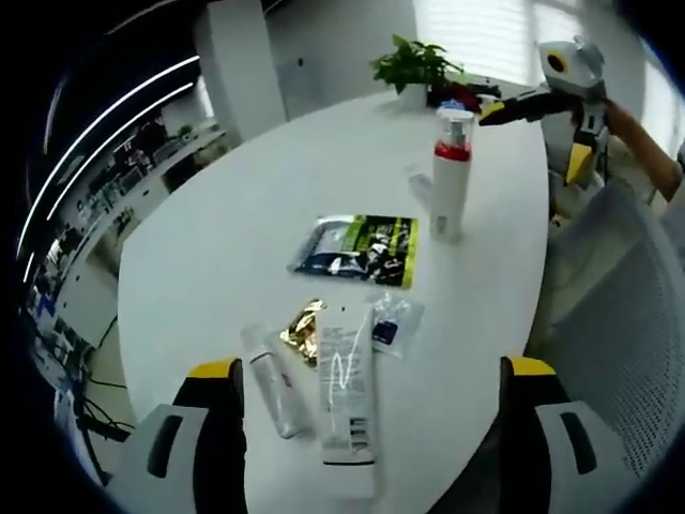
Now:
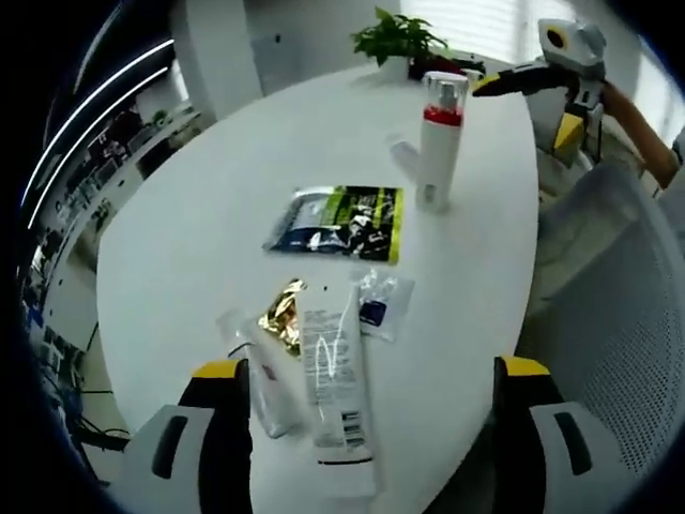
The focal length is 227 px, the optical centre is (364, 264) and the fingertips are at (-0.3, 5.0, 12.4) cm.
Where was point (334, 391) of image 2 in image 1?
[344, 399]
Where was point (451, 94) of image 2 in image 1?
[459, 131]
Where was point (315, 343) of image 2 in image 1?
[331, 356]
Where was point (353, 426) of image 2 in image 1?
[359, 431]
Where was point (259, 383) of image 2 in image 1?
[278, 389]
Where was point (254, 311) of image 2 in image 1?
[275, 325]
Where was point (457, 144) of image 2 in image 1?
[467, 177]
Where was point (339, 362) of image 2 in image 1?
[351, 373]
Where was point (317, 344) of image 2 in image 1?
[332, 357]
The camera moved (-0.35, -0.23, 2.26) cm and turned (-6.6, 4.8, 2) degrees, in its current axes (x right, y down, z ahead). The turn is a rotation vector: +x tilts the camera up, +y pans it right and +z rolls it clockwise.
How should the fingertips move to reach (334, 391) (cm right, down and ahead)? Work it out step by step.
Same point in image 1: (344, 399)
Lens distortion: too large to triangulate
Depth ~ 14.5 cm
Right of the camera ~ -2.2 cm
Down from the camera ~ 9.2 cm
From the fingertips = (right, down, depth) - fingertips = (-2.2, 9.2, 14.5) - (-0.3, 5.0, 12.4) = (-1.9, 4.2, 2.1) cm
Would closing now pinch that exact spot? no
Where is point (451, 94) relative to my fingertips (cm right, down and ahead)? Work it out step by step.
Same point in image 1: (459, 131)
Lens distortion: too large to triangulate
Depth ~ 14.9 cm
Right of the camera ~ 7.6 cm
Down from the camera ~ -15.0 cm
From the fingertips = (right, down, depth) - fingertips = (7.6, -15.0, 14.9) - (-0.3, 5.0, 12.4) = (7.9, -20.0, 2.5) cm
Would closing now pinch that exact spot? no
